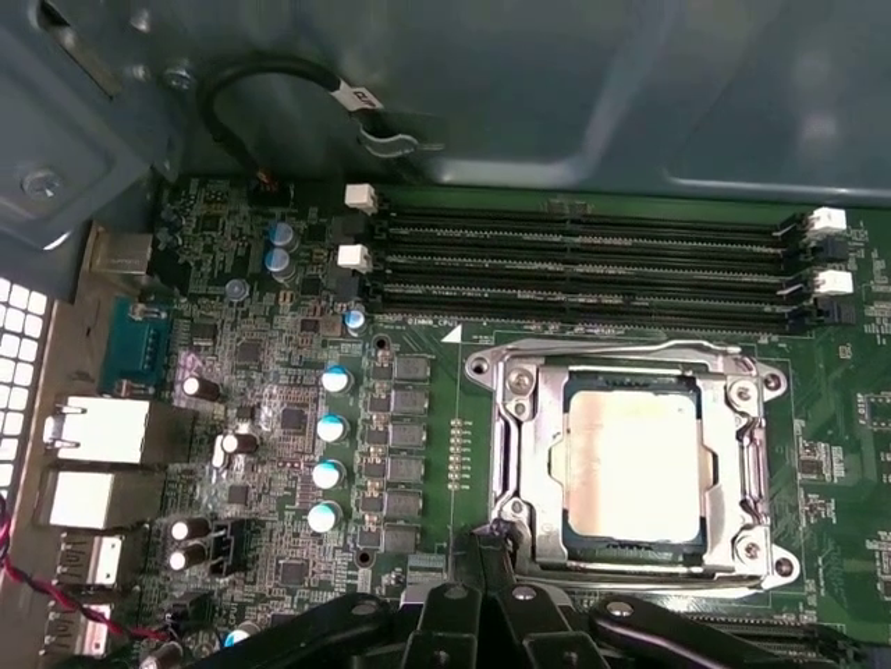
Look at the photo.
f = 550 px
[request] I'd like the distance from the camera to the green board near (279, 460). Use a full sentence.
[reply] Along the camera's viewing axis, the green board near (279, 460) is 17.4cm out.
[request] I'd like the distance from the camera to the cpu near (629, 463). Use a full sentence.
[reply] Along the camera's viewing axis, the cpu near (629, 463) is 16.5cm out.
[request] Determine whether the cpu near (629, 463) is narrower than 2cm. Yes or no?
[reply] No
